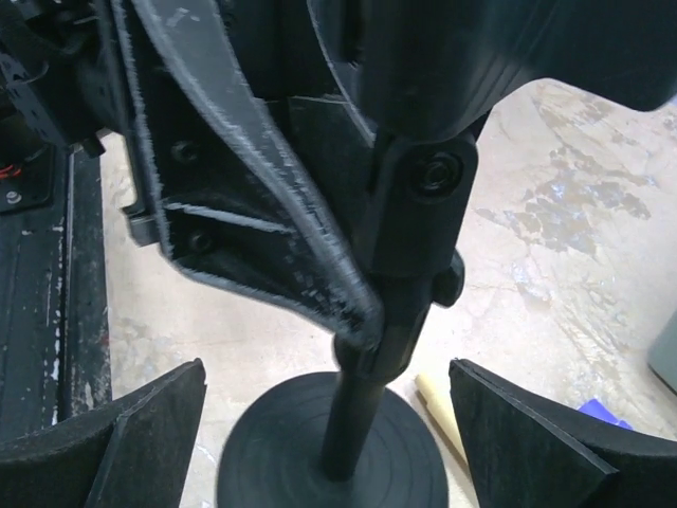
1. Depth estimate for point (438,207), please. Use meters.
The depth is 0.098 m.
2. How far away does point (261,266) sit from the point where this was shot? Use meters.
The depth is 0.134 m.
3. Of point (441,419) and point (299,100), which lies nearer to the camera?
Should be point (299,100).
